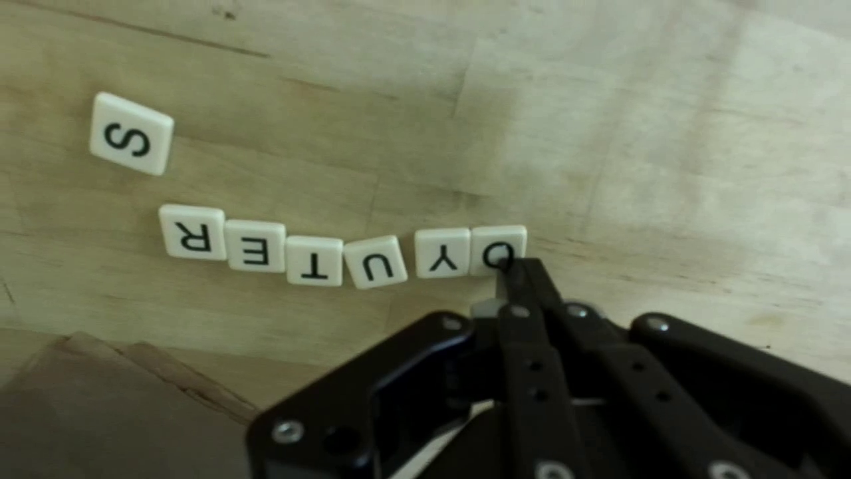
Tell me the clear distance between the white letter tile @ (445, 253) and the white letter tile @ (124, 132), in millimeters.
76 mm
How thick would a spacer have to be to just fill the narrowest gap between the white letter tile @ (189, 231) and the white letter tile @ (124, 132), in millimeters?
13 mm
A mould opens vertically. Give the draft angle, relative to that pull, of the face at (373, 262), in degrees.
86°
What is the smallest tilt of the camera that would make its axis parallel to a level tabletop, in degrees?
53°
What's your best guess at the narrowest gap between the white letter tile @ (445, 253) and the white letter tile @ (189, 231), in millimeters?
61 mm
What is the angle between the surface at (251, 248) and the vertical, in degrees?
87°
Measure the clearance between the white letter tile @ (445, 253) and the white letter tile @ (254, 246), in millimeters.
42 mm
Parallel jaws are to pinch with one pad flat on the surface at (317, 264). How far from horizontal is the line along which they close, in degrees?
89°
